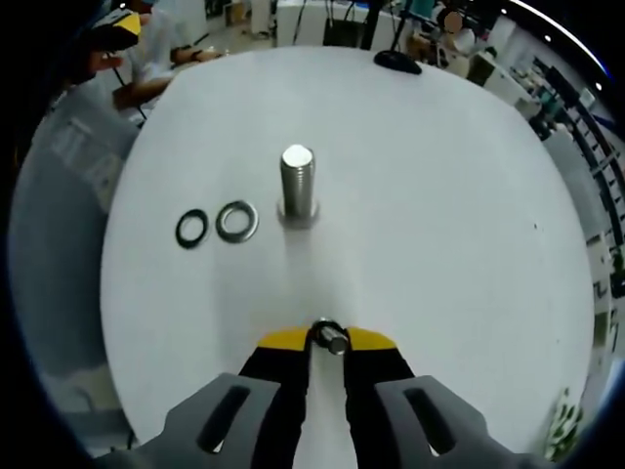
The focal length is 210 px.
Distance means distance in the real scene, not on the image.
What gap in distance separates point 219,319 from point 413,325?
0.14m

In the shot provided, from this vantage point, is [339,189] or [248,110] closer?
[339,189]

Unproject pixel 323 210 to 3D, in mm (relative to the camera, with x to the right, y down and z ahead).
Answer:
(3, -23, 163)

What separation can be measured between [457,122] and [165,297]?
0.44m

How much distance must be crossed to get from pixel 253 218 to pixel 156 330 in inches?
4.99

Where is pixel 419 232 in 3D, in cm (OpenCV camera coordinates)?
(8.6, -0.6, 16.5)

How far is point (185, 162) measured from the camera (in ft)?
0.56

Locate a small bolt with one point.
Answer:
(334,340)

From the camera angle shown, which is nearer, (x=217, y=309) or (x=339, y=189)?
(x=217, y=309)

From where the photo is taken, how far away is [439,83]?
30.4 centimetres

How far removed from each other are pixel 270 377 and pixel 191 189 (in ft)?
0.56

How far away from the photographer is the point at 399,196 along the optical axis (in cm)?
17.5

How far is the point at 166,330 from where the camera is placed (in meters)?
0.12

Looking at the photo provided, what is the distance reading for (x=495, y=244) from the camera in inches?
6.73

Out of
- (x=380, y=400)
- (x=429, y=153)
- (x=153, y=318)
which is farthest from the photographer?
(x=429, y=153)

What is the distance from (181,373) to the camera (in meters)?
0.11

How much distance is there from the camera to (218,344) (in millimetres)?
121

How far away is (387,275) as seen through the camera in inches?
5.90

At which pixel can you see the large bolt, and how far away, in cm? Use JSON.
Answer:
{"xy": [297, 184], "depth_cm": 11.2}
